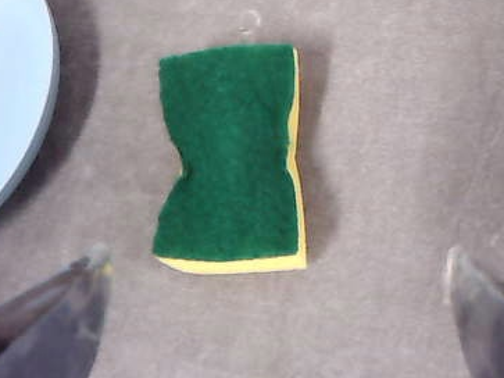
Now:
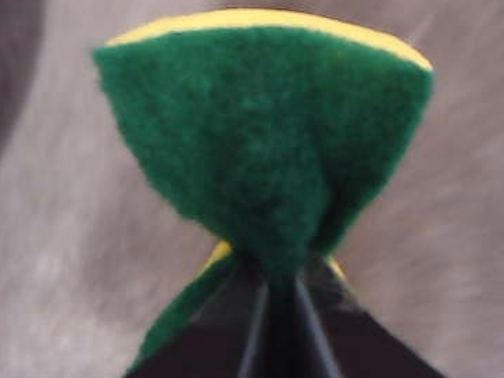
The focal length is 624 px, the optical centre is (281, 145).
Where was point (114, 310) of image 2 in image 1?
[118, 185]
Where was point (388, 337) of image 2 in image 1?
on the gripper
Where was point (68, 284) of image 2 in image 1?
[97, 176]
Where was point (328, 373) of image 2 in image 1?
on the gripper
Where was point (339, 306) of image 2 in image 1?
on the gripper
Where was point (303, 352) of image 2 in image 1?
on the gripper
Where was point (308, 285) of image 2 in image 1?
on the gripper
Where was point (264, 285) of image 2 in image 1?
on the gripper
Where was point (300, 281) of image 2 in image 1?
on the gripper
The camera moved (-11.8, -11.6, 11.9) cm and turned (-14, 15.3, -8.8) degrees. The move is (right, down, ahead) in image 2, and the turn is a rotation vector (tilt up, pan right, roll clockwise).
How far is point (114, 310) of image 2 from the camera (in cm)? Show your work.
Match in image 1: (118, 185)
Lens distortion: small
Without the rotation = (118, 185) rotated by (14, -15.3, 8.8) degrees = (-77, -17)
Parallax in y = -17 − 310 = -327 px
Pixels from centre = -17 − 145 = -162 px
Depth = (focal length × move down − pixels from centre × move ahead) / parallax = (624 × (-11.6) − (-162) × 11.9) / (-327) = (-7238.4 − (-1927.8)) / (-327) = -5310.6 / (-327) = 16.2 cm
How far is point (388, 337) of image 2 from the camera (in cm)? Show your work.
Match in image 1: it moves with the camera, so can't triangulate
Estimated depth ≈ 9.4 cm
